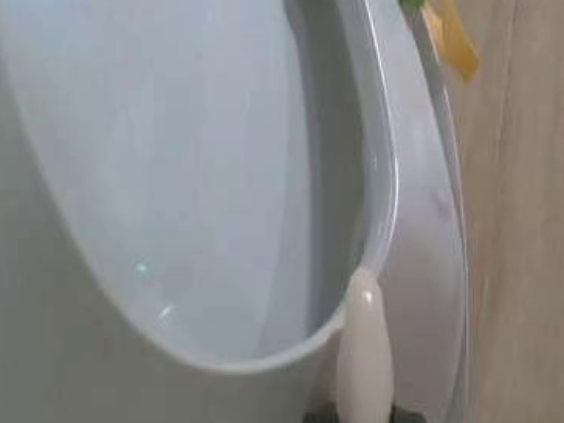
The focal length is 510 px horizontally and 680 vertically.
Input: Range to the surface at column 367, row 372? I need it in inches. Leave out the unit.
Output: 6.8
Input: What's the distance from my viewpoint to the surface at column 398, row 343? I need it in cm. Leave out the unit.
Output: 25.7
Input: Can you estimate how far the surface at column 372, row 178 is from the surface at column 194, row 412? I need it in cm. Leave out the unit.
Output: 15.3
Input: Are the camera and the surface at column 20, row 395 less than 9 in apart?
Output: yes
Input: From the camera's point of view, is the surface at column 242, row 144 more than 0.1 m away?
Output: yes
